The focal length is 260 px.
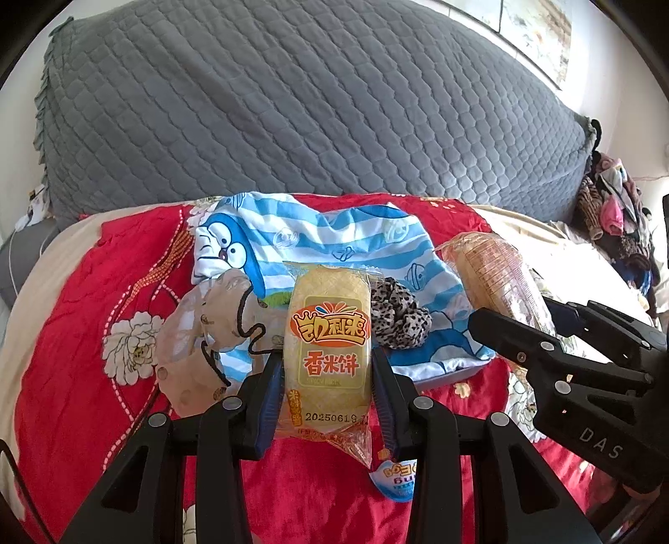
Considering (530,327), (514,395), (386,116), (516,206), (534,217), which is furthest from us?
(534,217)

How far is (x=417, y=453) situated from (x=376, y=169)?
0.60 meters

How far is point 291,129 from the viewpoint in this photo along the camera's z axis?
1.508 feet

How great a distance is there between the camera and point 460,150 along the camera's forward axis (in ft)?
1.88

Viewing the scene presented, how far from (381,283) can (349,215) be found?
0.11m

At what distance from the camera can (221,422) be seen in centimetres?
6.5

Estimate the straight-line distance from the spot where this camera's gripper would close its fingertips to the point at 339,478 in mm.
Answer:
134

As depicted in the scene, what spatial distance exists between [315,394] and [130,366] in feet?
0.76

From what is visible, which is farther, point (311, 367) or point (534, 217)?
point (534, 217)

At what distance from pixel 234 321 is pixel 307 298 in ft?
0.11

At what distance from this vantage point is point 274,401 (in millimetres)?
89

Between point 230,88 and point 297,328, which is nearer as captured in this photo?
point 297,328

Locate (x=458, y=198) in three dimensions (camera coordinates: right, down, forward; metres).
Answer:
(0.374, -0.259, 0.658)

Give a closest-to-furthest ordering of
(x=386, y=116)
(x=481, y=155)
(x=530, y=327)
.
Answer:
(x=530, y=327) → (x=386, y=116) → (x=481, y=155)

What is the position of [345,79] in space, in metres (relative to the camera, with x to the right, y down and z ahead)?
(0.032, -0.437, 0.415)

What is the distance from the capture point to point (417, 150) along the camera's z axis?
552 mm

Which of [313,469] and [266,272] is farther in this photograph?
[266,272]

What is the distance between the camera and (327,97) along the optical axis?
43.4 centimetres

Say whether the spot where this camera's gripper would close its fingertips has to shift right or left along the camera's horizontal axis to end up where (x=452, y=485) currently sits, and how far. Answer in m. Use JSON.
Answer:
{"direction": "right", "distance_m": 0.029}

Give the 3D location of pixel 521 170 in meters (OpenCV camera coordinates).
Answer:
(0.653, -0.396, 0.638)

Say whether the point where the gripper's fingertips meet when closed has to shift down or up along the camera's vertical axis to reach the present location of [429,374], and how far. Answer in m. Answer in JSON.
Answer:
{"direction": "down", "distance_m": 0.044}

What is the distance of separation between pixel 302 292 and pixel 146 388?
0.21m

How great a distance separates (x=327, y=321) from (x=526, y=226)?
78.8 cm

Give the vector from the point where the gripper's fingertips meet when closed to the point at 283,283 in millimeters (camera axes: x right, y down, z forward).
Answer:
(-60, -39, 194)

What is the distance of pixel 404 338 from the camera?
249mm

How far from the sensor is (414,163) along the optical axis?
1.875 feet

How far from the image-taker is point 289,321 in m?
0.11
